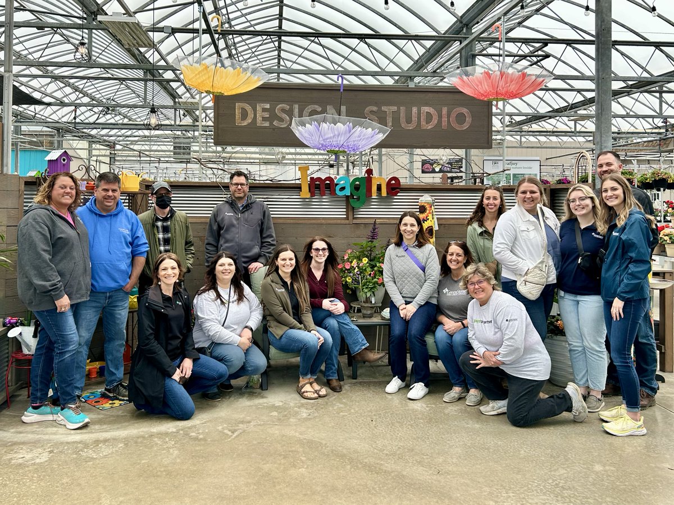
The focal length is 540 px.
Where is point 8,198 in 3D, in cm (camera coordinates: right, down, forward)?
(-255, -42, 419)

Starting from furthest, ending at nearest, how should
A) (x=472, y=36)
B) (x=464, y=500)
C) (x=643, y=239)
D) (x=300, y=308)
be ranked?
1. (x=472, y=36)
2. (x=300, y=308)
3. (x=643, y=239)
4. (x=464, y=500)

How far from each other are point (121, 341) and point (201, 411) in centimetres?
84

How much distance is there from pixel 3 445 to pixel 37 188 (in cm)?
222

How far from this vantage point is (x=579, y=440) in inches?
125

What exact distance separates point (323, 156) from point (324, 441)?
1987 cm

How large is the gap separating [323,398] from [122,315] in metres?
1.58

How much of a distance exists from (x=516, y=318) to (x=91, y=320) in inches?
109

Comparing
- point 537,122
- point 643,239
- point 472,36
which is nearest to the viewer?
point 643,239

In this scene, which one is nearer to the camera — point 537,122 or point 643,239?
point 643,239

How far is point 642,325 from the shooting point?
359 cm

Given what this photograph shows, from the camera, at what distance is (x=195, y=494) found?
249 cm

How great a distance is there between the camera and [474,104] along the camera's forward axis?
17.3 ft

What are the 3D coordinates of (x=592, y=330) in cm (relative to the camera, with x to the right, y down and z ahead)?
(167, 51, 354)

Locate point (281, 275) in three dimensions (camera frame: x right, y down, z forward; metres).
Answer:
(-0.42, 0.17, 4.12)

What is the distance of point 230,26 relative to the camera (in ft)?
40.2

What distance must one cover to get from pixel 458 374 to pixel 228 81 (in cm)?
294

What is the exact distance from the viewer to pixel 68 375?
11.1 feet

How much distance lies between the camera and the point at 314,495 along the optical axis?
8.21 ft

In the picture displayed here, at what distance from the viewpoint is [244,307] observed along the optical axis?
3961mm

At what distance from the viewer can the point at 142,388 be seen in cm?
339

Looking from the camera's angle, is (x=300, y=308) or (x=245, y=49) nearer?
(x=300, y=308)
